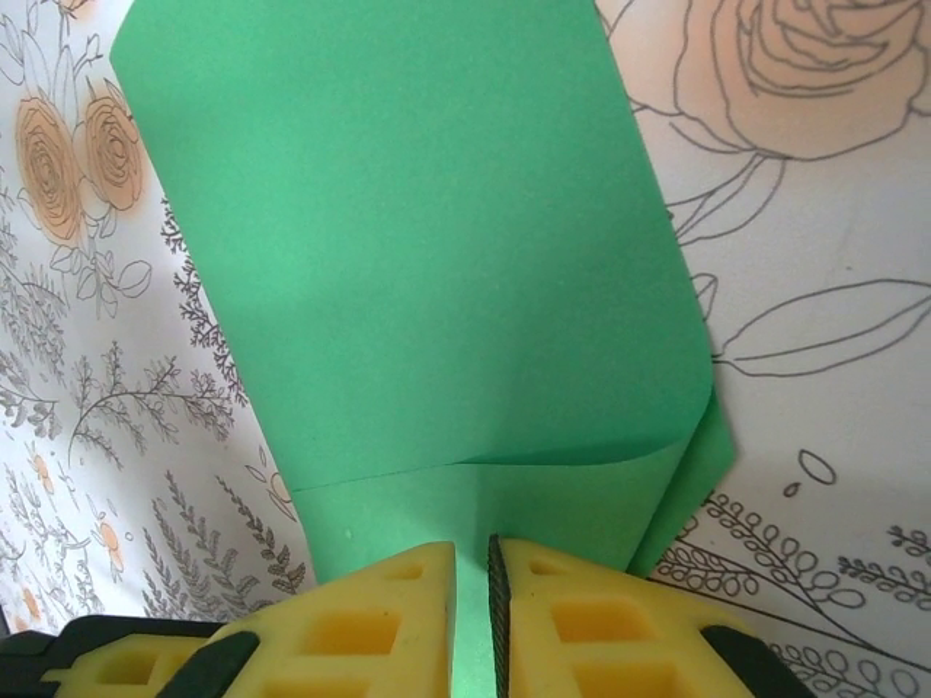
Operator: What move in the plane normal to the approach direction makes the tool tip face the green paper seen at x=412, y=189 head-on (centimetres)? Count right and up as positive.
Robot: -1.0, 5.7
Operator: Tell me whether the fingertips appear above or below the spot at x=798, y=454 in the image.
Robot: below
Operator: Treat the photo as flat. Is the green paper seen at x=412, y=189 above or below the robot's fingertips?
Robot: above
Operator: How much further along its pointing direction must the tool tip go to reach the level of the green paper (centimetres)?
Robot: 1.8
